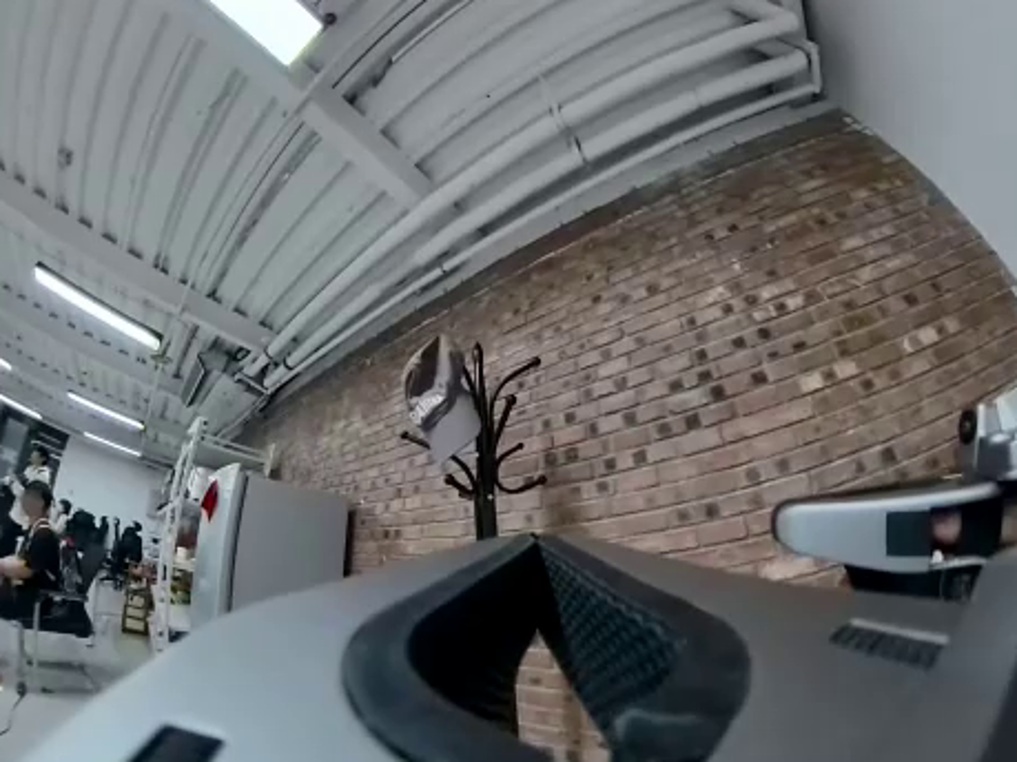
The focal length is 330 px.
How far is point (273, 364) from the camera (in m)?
2.243
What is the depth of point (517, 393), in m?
1.235
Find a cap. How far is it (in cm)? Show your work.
Pixel: (439, 404)
Endpoints: (409, 409), (468, 390)
Apparent size = √((468 - 409)² + (409 - 390)²) = 62 px
Real size ≈ 12.4 cm
Depth = focal length · real size / apparent size = 330 · 12.4 / 62 = 66.0 cm
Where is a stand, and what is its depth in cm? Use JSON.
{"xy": [479, 488], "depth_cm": 73.0}
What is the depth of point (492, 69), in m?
1.142
